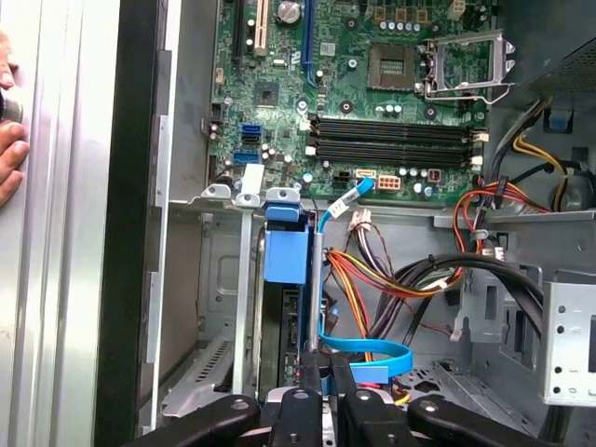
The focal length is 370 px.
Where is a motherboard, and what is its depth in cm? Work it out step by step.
Location: (321, 100)
Opposite edges: (214, 86), (485, 104)
Apparent size = sqrt((485 - 214)^2 + (104 - 86)^2) = 272 px
Actual size: about 24.5 cm
Depth = focal length * actual size / apparent size = 370 * 24.5 / 272 = 33.3 cm
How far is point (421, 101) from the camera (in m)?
0.33
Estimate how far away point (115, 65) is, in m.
0.17
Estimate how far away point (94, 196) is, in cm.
35.2
